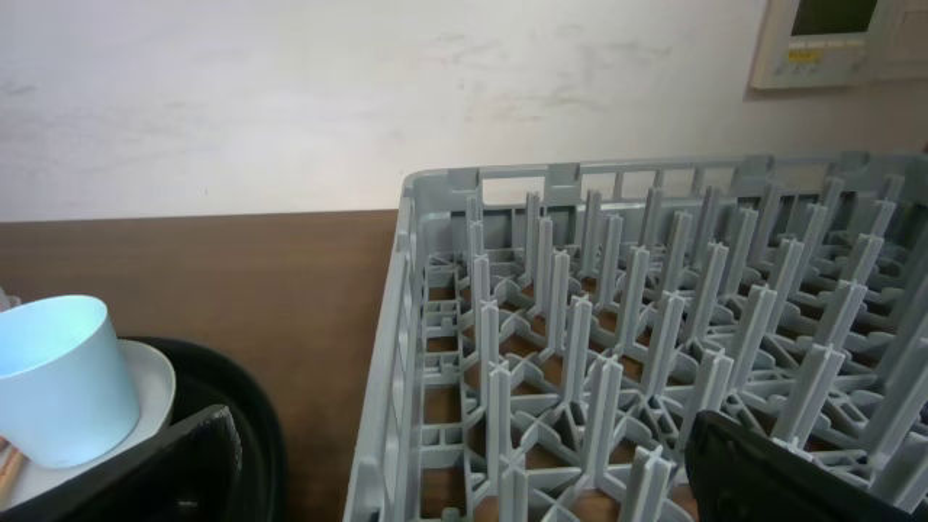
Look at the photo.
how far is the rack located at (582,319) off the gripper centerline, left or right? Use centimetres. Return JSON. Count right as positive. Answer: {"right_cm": 6.9}
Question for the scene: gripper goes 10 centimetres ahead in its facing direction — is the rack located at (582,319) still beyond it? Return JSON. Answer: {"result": true}
